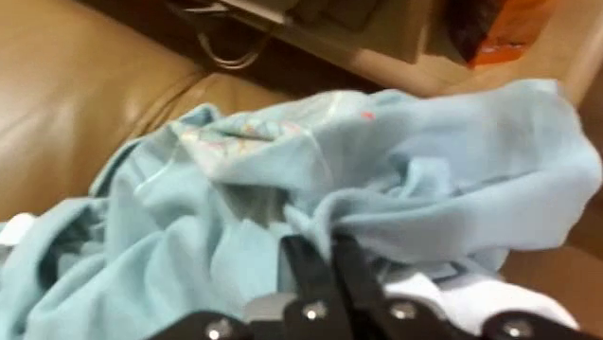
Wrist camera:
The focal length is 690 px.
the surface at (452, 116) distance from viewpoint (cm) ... 18.3
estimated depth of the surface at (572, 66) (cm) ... 74.6
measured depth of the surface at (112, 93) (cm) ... 41.8
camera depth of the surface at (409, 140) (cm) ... 18.2
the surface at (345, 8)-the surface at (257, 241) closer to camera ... surface at (257, 241)
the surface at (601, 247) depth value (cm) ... 84.4
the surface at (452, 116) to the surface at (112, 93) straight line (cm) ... 28.2
